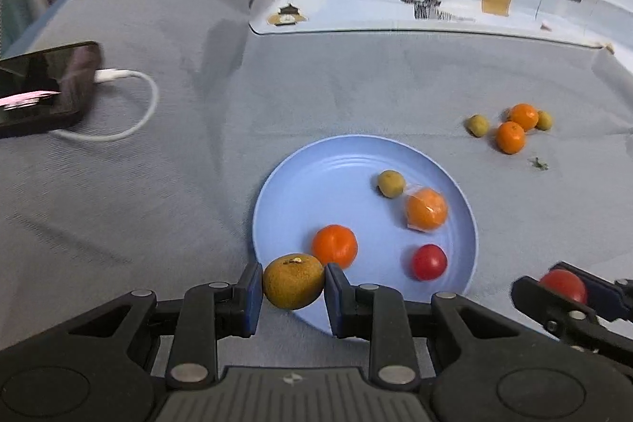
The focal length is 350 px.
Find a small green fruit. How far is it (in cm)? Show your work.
Location: (392, 184)
Endpoints: (376, 184), (406, 184)
Size in the image = 406 − 376 = 30 px
Actual size ≈ 2.8 cm
Distance = focal length × actual size / size in the image = 350 × 2.8 / 30 = 32.7 cm
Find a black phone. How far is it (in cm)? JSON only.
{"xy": [5, 95], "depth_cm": 17.9}
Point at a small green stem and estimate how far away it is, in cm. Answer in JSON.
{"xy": [538, 164], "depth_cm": 35.5}
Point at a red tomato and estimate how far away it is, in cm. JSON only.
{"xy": [428, 262], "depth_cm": 27.3}
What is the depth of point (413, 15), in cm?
50.7
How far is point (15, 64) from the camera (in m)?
0.194
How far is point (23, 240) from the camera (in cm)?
15.5
